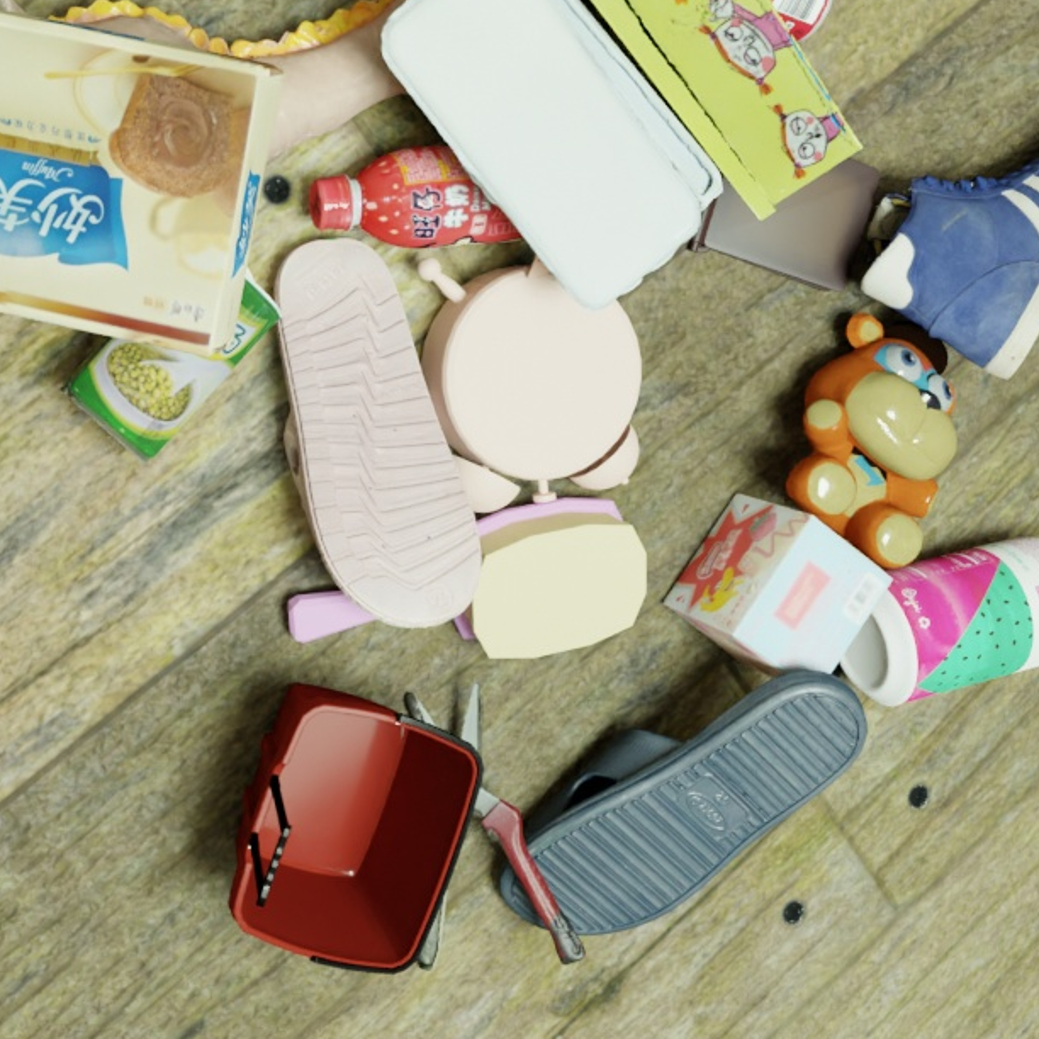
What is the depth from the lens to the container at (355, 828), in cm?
88.2
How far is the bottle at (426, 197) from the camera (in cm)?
93.0
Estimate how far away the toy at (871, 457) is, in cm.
102.0
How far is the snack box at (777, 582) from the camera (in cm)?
101.2
